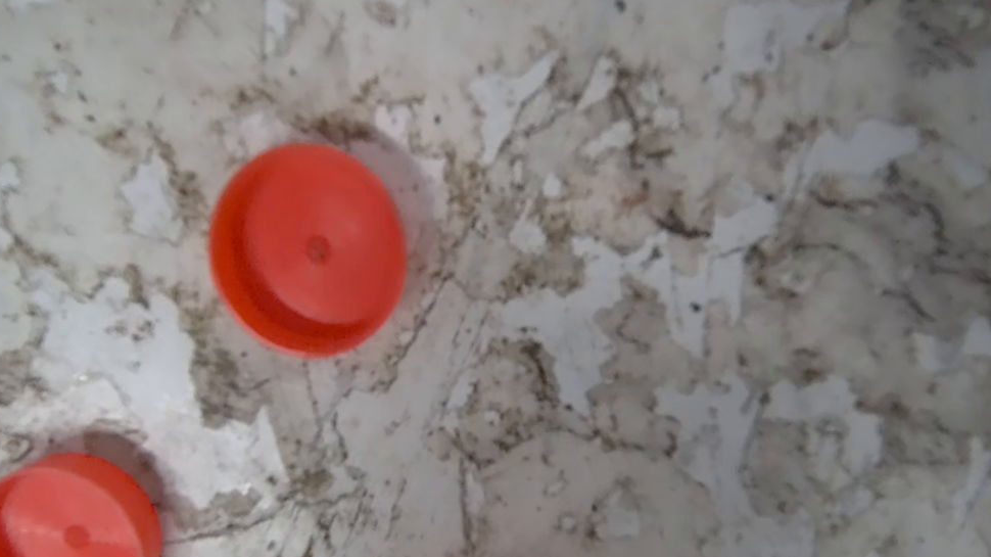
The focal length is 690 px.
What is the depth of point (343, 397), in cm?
10.4
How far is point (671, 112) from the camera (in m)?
0.096
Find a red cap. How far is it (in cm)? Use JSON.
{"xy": [307, 238], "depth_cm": 9.7}
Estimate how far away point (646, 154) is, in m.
0.097
